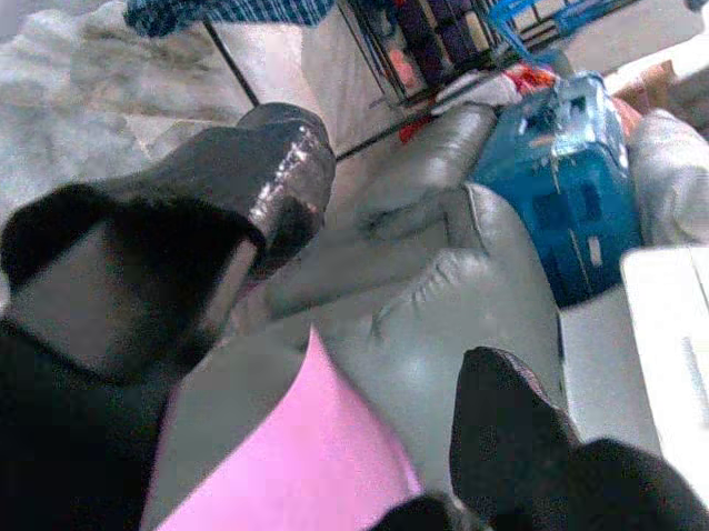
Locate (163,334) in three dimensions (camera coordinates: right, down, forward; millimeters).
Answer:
(-26, 9, 61)

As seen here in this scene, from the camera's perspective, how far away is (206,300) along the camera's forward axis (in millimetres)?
72

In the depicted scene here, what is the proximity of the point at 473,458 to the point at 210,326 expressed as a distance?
0.06m

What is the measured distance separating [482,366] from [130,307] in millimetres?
76

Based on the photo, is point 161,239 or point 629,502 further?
point 161,239

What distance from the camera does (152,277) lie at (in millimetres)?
70

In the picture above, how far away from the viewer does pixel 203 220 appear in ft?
0.28

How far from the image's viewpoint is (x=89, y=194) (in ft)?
0.22

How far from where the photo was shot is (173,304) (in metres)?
0.07

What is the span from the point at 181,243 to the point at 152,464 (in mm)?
41

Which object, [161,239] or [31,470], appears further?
[161,239]

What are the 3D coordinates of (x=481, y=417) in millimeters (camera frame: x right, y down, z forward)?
(28, 33, 97)

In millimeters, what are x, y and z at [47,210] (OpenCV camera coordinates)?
(-44, -8, 65)

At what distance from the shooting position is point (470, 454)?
0.317ft

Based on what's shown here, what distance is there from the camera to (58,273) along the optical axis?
0.06m

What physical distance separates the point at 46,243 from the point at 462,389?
3.59 inches

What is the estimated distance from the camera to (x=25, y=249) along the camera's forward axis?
0.06 metres

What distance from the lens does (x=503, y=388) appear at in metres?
0.09
